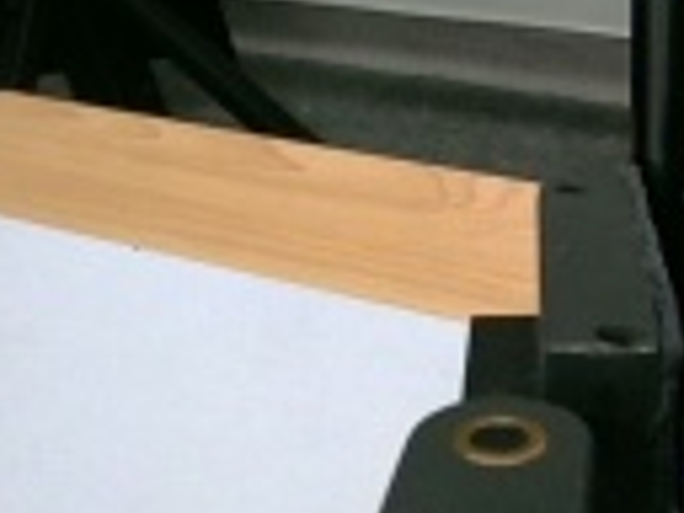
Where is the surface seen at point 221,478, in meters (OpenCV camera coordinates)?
(-0.033, 0.064, 0.356)

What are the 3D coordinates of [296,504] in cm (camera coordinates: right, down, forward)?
(-1.1, 7.0, 34.1)

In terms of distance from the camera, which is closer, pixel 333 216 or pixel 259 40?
pixel 333 216

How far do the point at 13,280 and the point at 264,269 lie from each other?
3.53 inches

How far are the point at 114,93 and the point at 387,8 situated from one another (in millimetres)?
398

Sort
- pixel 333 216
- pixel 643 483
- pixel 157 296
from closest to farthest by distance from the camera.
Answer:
pixel 643 483 < pixel 157 296 < pixel 333 216

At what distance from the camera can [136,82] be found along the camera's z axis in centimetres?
162.6

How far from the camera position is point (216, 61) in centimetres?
152.6

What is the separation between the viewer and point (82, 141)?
1.841 feet

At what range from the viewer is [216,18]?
5.659ft

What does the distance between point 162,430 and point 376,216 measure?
0.433 feet

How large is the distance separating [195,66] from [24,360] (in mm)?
1145

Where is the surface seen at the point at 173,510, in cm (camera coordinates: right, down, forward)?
(-4.6, 7.2, 35.1)

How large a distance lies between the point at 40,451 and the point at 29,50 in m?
1.204

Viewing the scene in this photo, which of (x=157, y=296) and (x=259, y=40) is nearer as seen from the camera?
(x=157, y=296)

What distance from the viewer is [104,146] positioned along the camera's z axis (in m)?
0.554

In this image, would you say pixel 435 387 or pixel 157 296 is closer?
pixel 435 387

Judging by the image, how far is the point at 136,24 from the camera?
1.553 m

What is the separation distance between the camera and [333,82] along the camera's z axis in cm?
175.6

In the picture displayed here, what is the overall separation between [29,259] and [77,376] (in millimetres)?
75

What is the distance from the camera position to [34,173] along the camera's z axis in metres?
0.548

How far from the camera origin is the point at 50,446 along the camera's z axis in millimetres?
385

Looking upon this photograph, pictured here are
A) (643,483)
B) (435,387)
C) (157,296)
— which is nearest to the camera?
(643,483)
